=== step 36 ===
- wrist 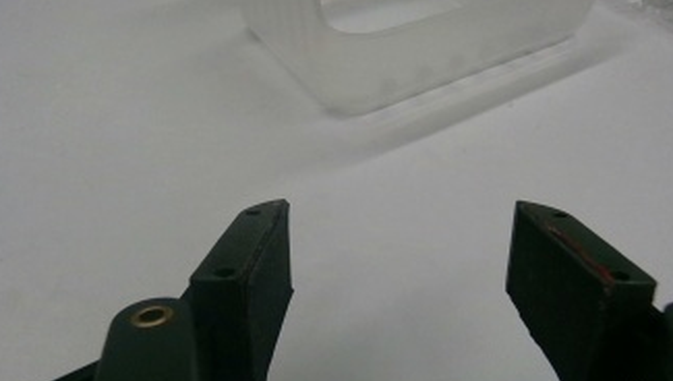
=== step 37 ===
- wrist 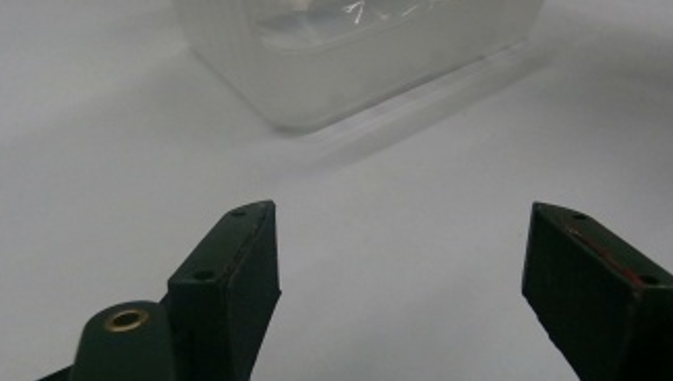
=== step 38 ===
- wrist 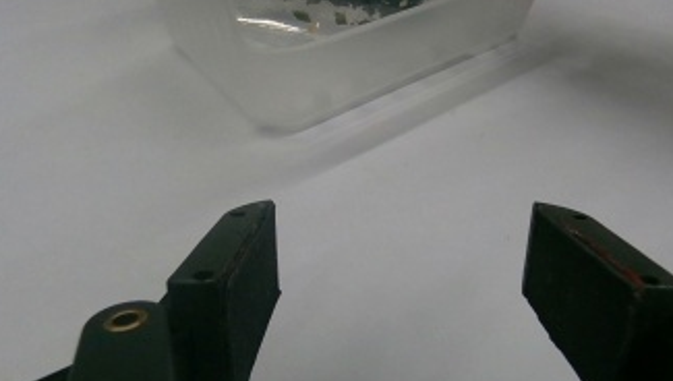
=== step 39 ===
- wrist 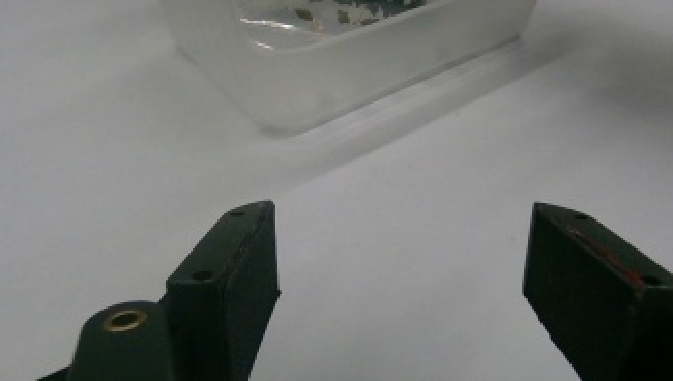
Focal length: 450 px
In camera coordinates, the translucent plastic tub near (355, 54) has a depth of 221 mm.
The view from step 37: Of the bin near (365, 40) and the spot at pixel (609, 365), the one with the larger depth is the bin near (365, 40).
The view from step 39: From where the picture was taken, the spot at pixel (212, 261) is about 75 mm away.
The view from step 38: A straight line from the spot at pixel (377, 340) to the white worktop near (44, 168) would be 171 mm long.
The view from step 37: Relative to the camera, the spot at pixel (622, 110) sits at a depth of 266 mm.
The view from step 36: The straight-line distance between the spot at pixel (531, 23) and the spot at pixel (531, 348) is 206 mm.
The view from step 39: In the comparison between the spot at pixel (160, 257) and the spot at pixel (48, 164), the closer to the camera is the spot at pixel (160, 257).
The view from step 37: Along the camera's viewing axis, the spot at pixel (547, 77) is 289 mm out.
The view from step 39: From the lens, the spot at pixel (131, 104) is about 246 mm away.
